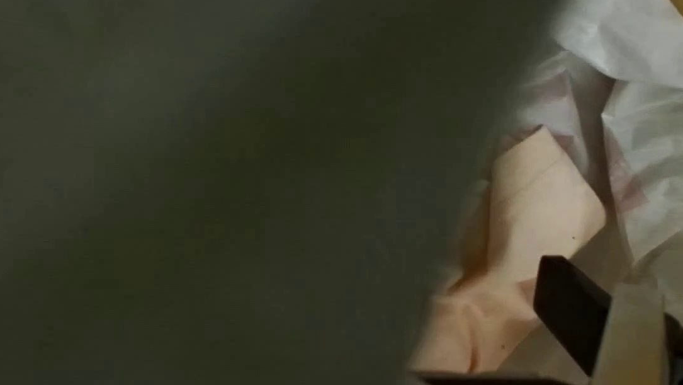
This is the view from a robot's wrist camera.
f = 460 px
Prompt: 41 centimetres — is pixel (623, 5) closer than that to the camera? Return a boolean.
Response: True

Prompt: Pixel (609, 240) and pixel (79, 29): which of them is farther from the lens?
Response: pixel (609, 240)

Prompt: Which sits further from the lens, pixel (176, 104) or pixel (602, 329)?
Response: pixel (176, 104)

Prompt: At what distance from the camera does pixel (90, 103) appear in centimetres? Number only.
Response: 16.3

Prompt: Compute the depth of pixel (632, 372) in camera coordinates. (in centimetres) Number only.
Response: 8.8

